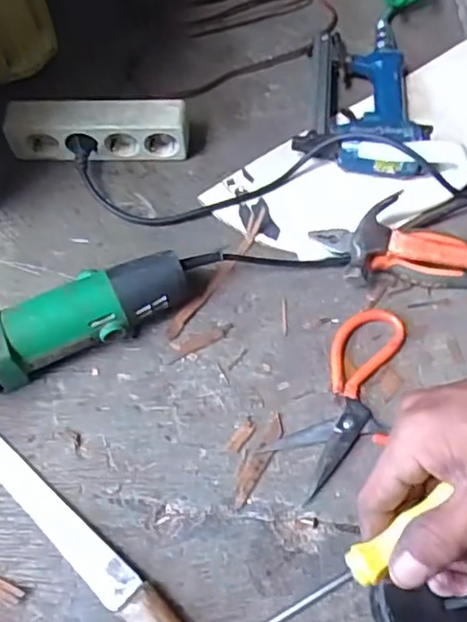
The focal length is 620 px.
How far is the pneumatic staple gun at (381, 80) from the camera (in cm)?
69.7
